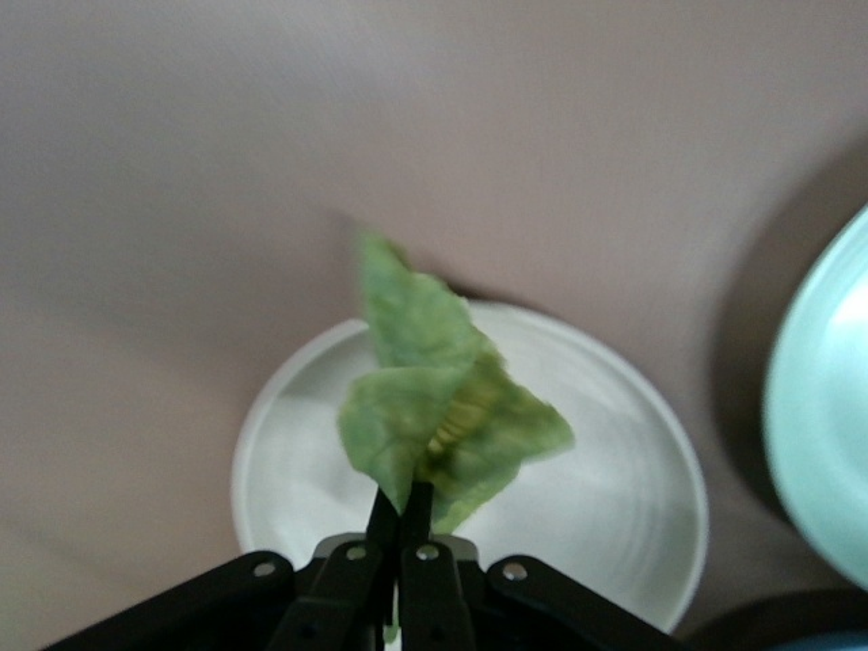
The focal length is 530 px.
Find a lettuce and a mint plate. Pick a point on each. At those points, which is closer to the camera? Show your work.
Lettuce: pixel (437, 407), depth ≈ 15.0 cm
Mint plate: pixel (827, 422), depth ≈ 20.9 cm
Comparison: 15.0 < 20.9
Closer: lettuce
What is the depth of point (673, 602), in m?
0.23
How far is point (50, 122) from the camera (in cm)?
22.4
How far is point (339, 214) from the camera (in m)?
0.22
